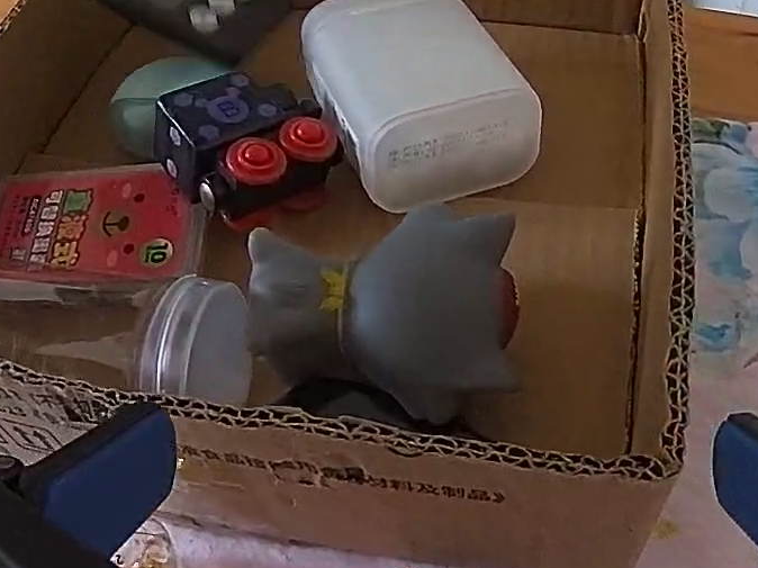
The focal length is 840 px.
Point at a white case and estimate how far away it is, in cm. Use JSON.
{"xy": [434, 113], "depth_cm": 26.0}
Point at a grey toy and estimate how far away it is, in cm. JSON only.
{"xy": [416, 321], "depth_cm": 21.8}
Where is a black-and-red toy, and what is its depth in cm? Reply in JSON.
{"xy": [241, 147], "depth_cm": 25.9}
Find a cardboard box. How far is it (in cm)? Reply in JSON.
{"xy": [566, 478], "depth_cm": 16.2}
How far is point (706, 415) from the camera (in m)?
0.25
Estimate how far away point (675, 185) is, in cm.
21.4
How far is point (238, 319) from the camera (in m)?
0.22
